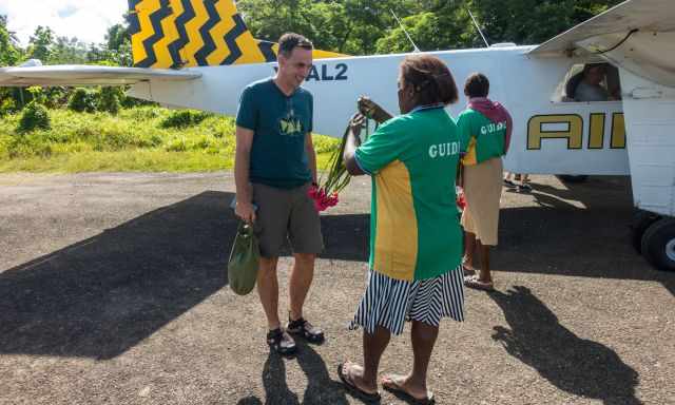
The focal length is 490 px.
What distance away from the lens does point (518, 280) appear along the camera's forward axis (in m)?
4.45

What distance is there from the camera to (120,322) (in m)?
3.65

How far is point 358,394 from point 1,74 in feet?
20.2

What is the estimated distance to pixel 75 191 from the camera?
853cm

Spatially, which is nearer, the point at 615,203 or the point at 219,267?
the point at 219,267

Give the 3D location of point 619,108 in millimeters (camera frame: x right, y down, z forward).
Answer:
(3255, -1089, 5633)

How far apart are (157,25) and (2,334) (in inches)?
236

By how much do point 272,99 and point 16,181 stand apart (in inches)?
366

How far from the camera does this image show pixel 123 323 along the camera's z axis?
363cm

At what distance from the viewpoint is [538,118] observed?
19.4 ft

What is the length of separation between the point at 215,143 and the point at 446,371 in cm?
1247

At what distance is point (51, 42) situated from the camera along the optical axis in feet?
203

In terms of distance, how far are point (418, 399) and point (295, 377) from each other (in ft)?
2.43

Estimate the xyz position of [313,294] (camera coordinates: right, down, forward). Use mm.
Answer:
(-201, 783, 4145)

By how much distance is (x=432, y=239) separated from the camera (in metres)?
2.31

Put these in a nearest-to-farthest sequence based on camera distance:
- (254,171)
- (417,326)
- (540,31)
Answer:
1. (417,326)
2. (254,171)
3. (540,31)

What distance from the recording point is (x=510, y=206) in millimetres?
7199

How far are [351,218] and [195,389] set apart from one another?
3990 mm

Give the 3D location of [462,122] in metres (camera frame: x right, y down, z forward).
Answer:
(0.99, -0.63, 3.85)

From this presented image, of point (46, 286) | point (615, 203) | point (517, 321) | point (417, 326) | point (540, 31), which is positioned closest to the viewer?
point (417, 326)

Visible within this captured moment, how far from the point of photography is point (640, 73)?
5.07 metres

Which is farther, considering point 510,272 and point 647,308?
point 510,272

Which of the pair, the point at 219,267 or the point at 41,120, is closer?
the point at 219,267
